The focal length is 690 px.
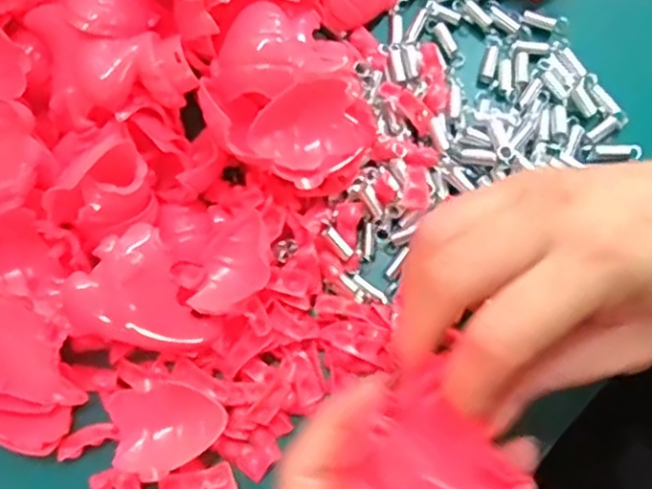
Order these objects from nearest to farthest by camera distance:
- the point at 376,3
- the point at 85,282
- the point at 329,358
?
the point at 85,282
the point at 329,358
the point at 376,3

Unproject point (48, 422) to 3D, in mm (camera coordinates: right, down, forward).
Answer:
(-121, 77, 298)

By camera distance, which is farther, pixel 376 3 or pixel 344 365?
pixel 376 3

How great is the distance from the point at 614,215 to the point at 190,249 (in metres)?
0.175

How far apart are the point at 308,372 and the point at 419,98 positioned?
0.135 metres

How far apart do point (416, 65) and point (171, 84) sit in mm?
118

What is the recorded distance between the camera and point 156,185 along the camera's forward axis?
1.002ft

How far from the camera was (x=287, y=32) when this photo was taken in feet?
0.976

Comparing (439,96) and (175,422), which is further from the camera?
(439,96)

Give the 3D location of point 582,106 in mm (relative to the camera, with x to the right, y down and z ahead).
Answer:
(121, -65, 329)

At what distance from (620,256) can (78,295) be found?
0.200 metres

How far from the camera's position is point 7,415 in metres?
0.295

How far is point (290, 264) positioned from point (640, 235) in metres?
0.143

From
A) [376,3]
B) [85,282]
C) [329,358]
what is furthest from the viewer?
[376,3]

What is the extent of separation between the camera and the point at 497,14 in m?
0.343

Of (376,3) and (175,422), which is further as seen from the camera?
(376,3)

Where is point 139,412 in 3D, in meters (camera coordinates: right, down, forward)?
(-0.079, 0.071, 0.291)

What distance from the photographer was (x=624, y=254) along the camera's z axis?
207 millimetres

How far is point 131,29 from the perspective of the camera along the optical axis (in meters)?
0.291

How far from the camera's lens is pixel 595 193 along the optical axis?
0.721 ft

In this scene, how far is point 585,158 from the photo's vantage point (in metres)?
0.324

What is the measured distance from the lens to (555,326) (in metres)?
0.203

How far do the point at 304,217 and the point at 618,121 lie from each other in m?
0.156
